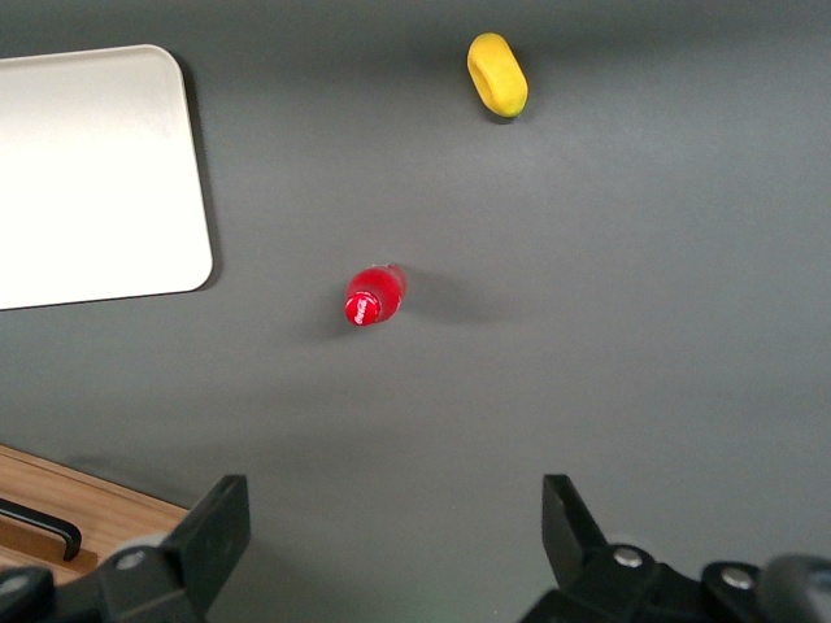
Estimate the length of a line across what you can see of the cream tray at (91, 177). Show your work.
Physical span: about 27.7 cm
Edge pixels: (84, 52), (109, 298)
Span in the image = sqrt((109 - 84)^2 + (298 - 52)^2) = 247 px
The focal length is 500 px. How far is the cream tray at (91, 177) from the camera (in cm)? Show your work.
Distance from the camera = focal length * physical span / span in the image = 500 * 27.7 / 247 = 56.1 cm
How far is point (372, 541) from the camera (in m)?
0.645
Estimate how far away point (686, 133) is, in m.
0.570
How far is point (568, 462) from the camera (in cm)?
63.2
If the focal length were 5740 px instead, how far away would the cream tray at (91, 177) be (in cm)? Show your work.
Distance from the camera = focal length * physical span / span in the image = 5740 * 27.7 / 247 = 643.7 cm
